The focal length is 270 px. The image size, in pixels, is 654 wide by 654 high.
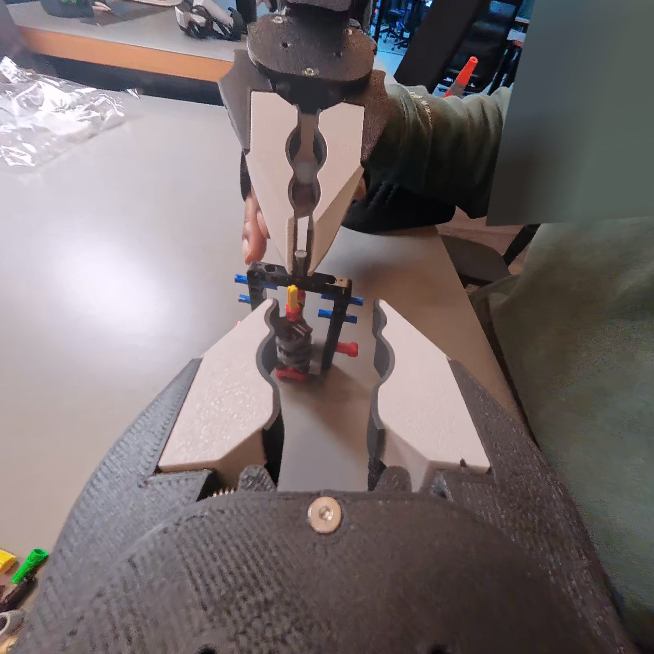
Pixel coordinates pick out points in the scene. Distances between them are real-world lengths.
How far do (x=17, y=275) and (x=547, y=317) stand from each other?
41.5 cm

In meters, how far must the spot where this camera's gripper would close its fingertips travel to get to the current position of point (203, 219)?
0.232

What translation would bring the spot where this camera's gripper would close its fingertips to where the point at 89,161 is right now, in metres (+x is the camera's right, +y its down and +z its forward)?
(-0.300, -0.195, 0.195)

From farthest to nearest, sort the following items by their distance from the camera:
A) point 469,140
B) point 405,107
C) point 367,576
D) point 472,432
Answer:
point 469,140 → point 405,107 → point 472,432 → point 367,576

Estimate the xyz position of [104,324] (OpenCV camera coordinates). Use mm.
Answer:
(-171, -2, 211)

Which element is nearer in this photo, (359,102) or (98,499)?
(98,499)

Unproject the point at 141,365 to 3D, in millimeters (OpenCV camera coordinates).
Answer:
(-132, 27, 195)

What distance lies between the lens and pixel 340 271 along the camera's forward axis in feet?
0.927

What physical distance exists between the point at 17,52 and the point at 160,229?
456mm

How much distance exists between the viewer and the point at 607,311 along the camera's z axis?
16.0 cm

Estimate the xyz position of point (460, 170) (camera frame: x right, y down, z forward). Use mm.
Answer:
(145, -170, 298)

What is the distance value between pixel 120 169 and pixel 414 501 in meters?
0.464

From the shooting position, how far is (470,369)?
0.752 feet

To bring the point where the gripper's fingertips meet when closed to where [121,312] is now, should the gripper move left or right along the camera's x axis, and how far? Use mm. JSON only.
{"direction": "left", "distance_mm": 165}

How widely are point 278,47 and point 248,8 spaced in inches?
29.65

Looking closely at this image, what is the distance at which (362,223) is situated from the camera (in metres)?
0.322

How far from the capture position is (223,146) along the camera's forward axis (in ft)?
1.383

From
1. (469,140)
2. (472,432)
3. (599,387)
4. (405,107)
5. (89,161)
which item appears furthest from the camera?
(89,161)

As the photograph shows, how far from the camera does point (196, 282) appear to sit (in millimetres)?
249

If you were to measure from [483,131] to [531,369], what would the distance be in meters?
0.249

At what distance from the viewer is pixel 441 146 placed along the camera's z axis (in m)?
0.278

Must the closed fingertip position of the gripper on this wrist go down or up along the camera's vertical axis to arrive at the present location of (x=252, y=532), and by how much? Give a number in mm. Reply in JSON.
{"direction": "down", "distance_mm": 50}

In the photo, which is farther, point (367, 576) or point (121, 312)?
point (121, 312)

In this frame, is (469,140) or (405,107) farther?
(469,140)

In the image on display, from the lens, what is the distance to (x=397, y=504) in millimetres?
52

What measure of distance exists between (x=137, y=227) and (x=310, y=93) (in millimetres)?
227

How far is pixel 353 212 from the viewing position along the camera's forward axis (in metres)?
0.324
